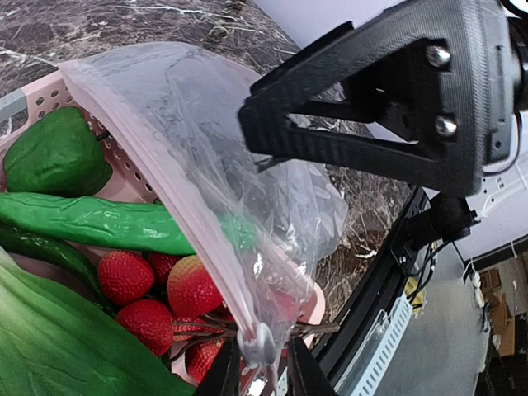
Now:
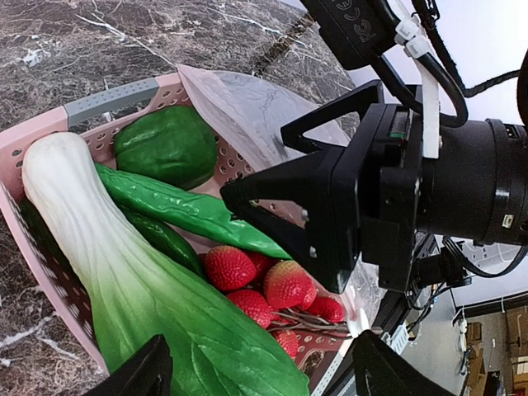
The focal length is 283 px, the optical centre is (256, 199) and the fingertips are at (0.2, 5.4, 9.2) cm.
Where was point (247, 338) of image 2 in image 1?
[101, 365]
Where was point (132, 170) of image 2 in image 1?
[19, 189]
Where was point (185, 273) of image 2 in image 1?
[38, 290]
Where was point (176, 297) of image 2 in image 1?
[20, 319]
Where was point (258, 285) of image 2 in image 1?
[163, 292]
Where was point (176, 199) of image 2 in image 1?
[54, 209]
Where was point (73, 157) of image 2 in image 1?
out of view
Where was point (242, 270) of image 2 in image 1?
[130, 277]
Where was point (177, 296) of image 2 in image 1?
[21, 318]
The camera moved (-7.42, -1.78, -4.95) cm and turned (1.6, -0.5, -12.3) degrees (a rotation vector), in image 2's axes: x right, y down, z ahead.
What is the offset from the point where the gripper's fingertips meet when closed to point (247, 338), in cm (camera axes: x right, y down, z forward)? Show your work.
Same point in image 1: (101, 365)
Lens distortion: too large to triangulate
Estimated depth: about 14.1 cm
Right of the camera: about -0.5 cm
Down from the camera: about 7.6 cm
Offset = (right, down, depth) - fingertips = (-0.5, 7.6, 14.1) - (0.2, 5.4, 9.2) = (-0.7, 2.2, 4.9) cm
Between the fingers? no
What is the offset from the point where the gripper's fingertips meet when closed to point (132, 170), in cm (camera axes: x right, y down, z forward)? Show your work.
Same point in image 1: (19, 189)
Lens distortion: too large to triangulate
Estimated depth: about 21.2 cm
Right of the camera: about -10.0 cm
Down from the camera: about -2.3 cm
Offset = (right, down, depth) - fingertips = (-10.0, -2.3, 21.2) - (0.2, 5.4, 9.2) = (-10.2, -7.7, 12.0) cm
Between the fingers? no
